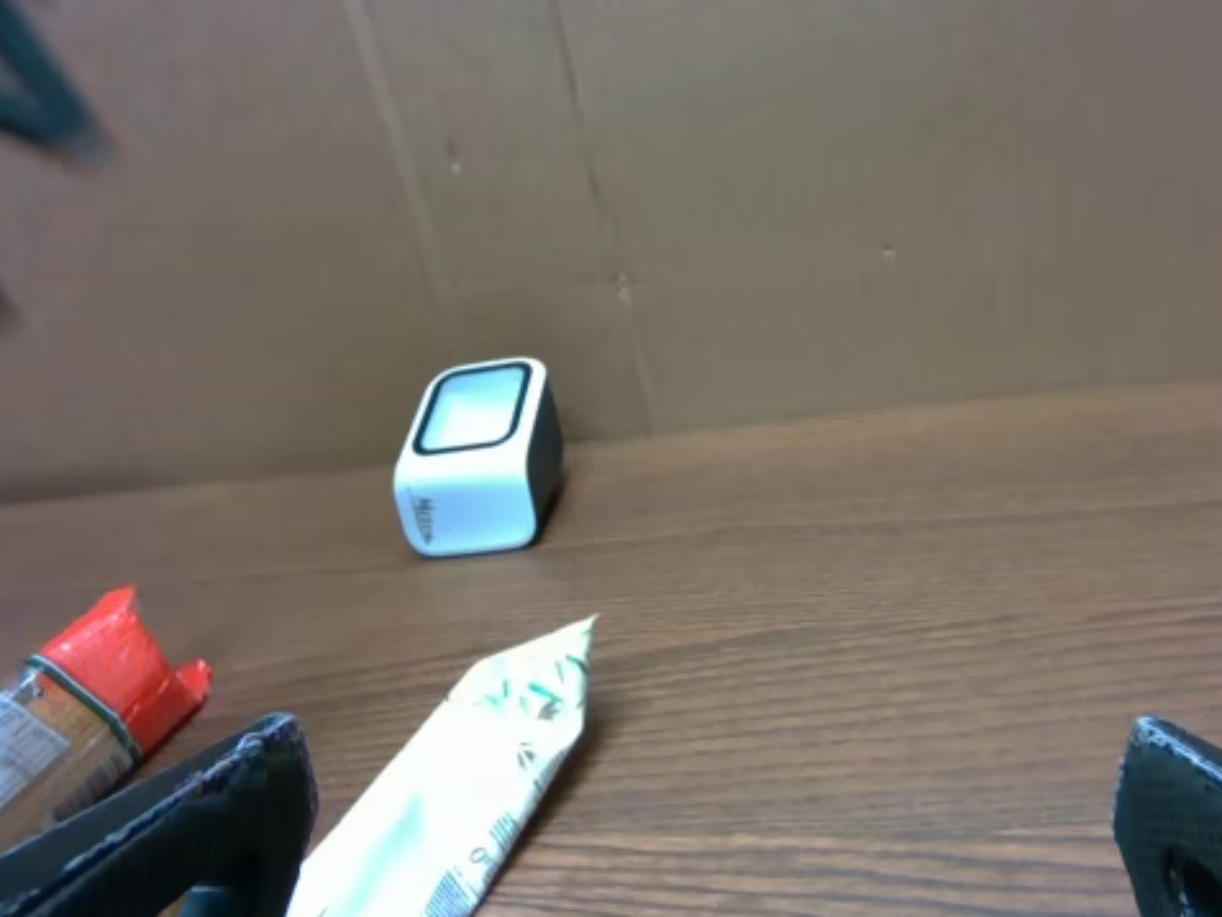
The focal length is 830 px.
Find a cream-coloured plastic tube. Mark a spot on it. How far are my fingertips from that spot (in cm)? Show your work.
Where the fingertips would meet: at (708, 763), depth ≈ 9.5 cm
Cream-coloured plastic tube: at (406, 859), depth ≈ 28.0 cm
Forward = object depth - fingertip depth = 28.0 - 9.5 = 18.5 cm
Right of the fingertips ≈ -10.3 cm
Down from the fingertips ≈ 10.1 cm
Distance = √(forward² + right² + down²) = √(18.5² + (-10.3)² + 10.1²) = 23.5 cm
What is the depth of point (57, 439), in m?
0.76
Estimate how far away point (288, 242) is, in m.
0.64
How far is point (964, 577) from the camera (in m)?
0.42
